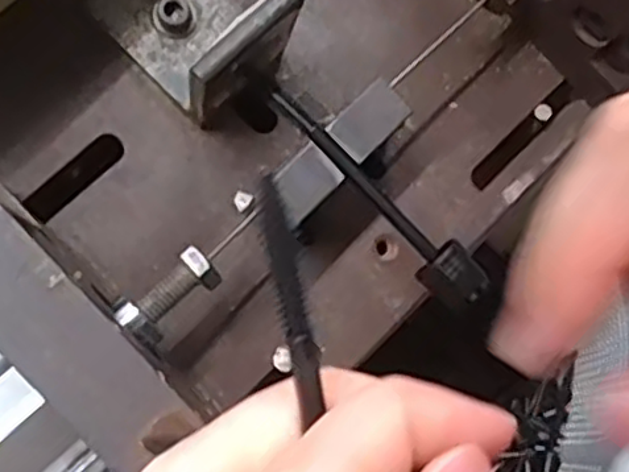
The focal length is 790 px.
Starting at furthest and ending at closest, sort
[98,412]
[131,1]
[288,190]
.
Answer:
[131,1] > [288,190] > [98,412]

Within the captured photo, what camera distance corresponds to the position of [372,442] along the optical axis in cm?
10.6

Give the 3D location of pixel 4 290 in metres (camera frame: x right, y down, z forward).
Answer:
(-0.062, 0.011, 0.160)

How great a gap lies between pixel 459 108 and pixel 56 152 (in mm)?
125

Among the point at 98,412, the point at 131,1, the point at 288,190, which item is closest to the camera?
the point at 98,412

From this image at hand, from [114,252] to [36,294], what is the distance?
2.81 inches

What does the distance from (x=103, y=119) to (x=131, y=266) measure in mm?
45

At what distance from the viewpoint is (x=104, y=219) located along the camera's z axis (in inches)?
9.20

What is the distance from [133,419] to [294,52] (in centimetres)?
13.1

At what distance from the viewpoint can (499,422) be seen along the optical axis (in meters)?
0.120

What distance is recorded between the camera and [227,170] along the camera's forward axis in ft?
0.791

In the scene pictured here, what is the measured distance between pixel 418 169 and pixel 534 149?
0.043m

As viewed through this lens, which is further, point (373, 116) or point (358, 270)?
point (358, 270)

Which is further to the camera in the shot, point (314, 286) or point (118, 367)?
point (314, 286)

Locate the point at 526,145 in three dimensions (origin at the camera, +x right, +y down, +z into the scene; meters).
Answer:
(0.071, -0.030, 0.261)

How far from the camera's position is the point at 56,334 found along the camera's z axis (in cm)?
16.1

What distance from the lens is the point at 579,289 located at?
0.406ft

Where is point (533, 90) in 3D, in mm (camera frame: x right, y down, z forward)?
(73, -48, 259)

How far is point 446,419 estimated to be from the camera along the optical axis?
4.49 inches

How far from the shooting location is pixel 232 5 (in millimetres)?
241

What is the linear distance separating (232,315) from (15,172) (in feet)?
0.247

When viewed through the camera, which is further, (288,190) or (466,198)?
(466,198)

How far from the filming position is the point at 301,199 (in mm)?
212
